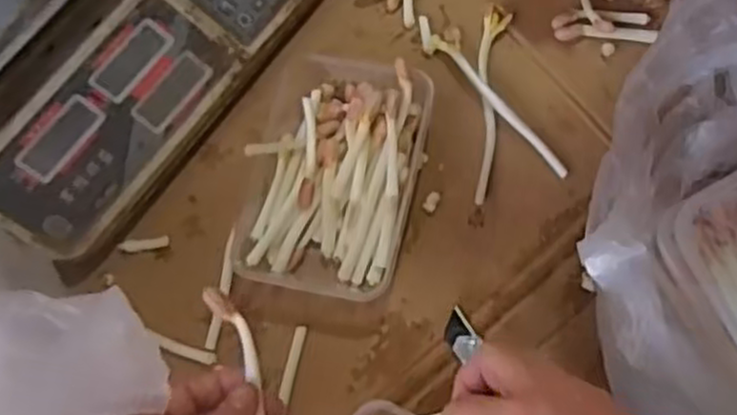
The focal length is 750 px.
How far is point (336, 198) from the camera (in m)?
0.522
